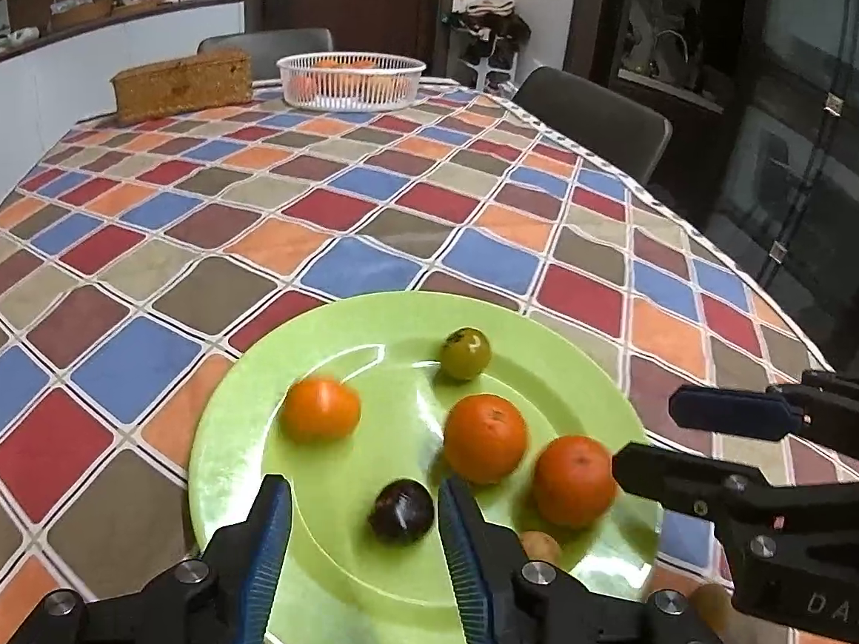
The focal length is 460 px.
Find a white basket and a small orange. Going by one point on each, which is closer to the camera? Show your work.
White basket: at (363, 81), depth ≈ 62.0 cm
Small orange: at (486, 438), depth ≈ 18.4 cm
Depths: 18.4 < 62.0
Closer to the camera: small orange
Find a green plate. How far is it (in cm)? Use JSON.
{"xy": [363, 615], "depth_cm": 15.3}
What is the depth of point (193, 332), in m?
0.27
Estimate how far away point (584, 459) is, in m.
0.17
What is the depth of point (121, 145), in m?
0.56
